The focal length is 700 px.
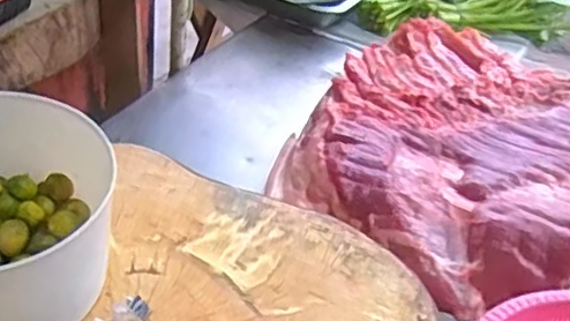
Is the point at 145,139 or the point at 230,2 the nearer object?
the point at 145,139

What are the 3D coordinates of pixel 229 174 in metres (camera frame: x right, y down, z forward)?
(-0.059, 0.015, 0.737)

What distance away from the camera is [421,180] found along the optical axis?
70.3 cm

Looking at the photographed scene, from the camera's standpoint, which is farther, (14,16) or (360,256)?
(14,16)

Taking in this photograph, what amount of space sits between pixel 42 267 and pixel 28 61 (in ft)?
1.421

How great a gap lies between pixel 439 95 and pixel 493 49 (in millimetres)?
131

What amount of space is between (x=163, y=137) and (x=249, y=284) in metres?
0.291

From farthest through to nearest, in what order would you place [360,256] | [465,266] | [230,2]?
[230,2], [465,266], [360,256]

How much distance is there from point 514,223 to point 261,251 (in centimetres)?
26.1

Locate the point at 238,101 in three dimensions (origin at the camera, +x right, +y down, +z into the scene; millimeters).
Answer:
(-57, -72, 845)

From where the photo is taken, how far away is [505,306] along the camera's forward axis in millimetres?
550

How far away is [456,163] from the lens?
2.413ft

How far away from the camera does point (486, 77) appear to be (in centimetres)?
83.3

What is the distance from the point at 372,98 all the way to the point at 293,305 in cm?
34.6

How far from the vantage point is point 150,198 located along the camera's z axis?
1.859 ft

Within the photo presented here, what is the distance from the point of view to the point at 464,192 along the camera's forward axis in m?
0.702

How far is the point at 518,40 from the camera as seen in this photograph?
3.465 ft

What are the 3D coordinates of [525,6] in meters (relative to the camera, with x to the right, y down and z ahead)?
(0.347, -0.223, 1.035)

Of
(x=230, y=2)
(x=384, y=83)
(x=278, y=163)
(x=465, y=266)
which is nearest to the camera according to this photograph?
(x=465, y=266)

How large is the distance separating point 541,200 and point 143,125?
16.50 inches

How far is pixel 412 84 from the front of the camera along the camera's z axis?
0.827 metres

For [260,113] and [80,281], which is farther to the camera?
[260,113]

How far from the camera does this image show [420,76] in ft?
2.765
